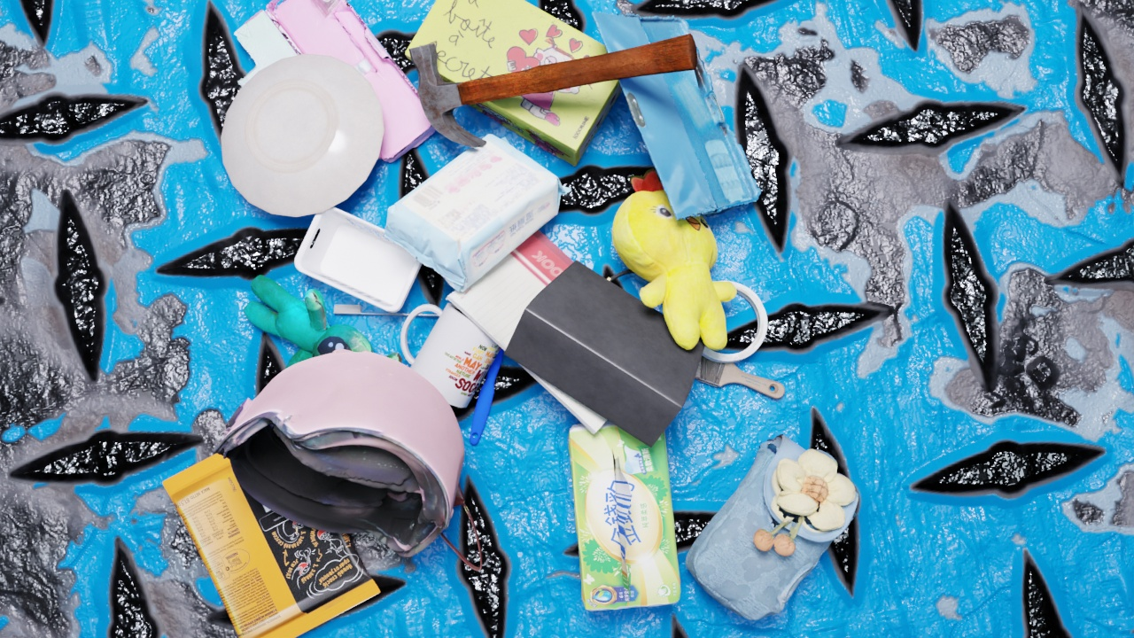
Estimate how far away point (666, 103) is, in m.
0.855
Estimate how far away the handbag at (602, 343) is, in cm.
86.0
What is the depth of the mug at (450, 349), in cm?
88.7
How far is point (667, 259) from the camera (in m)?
0.823
